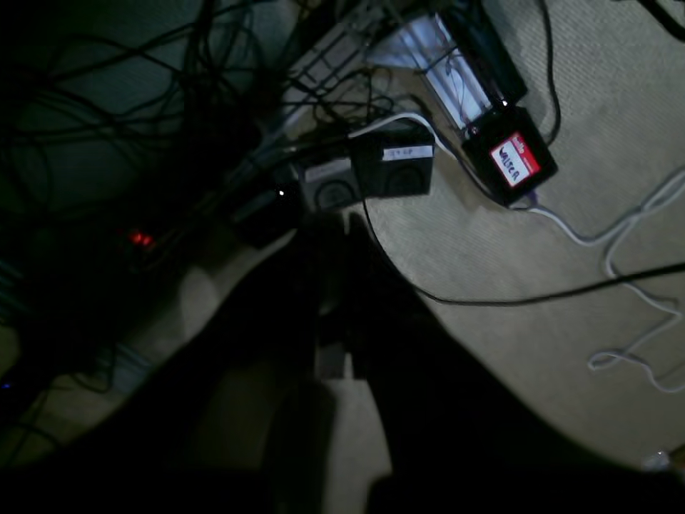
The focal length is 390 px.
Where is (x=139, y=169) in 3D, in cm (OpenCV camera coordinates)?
(-20.6, -8.9, 38.6)

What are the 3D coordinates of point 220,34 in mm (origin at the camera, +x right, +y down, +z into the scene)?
(-110, -198, 343)

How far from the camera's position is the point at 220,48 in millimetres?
348

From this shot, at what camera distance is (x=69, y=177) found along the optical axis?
0.38 m

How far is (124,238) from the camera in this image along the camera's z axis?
41.6 cm

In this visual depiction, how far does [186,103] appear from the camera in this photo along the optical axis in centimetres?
36.5

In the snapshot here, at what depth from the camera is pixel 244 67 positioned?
35.8 cm

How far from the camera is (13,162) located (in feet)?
1.20

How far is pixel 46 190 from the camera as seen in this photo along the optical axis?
0.38m

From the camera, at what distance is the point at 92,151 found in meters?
0.37

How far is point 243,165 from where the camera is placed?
0.39 meters

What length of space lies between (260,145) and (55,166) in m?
0.20

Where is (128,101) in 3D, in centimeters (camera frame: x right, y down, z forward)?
(-20.2, -14.7, 35.8)
